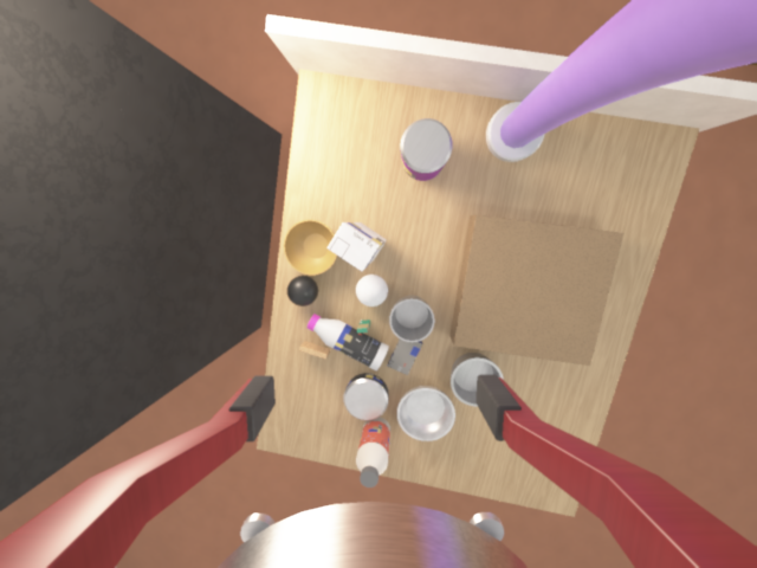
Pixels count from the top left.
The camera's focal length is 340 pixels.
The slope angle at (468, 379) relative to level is 0 degrees.
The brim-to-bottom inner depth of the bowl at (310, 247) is 1.4 inches.
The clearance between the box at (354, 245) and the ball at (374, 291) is 1.0 inches.
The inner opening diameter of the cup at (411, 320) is 2.8 inches.
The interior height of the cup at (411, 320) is 2.2 inches.
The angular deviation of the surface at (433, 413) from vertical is 90 degrees.
